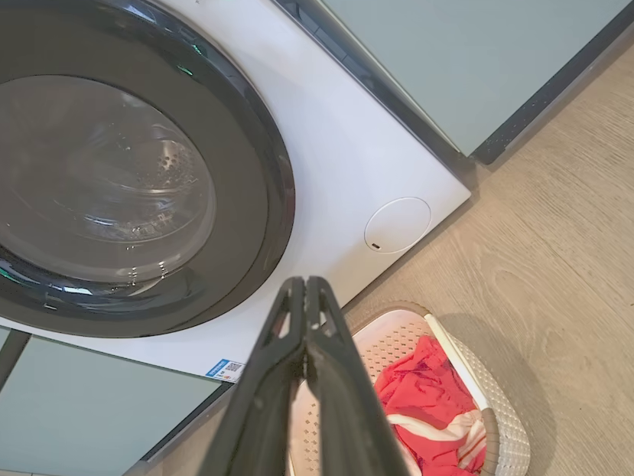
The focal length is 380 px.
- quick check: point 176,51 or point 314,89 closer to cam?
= point 176,51
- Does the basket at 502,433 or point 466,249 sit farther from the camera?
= point 466,249
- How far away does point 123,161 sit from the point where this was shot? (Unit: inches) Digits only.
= 18.3
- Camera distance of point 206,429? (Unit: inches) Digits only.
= 37.9
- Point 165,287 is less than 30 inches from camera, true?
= yes
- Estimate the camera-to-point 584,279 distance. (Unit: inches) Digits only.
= 18.7
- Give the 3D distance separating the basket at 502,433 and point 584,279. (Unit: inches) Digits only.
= 9.5
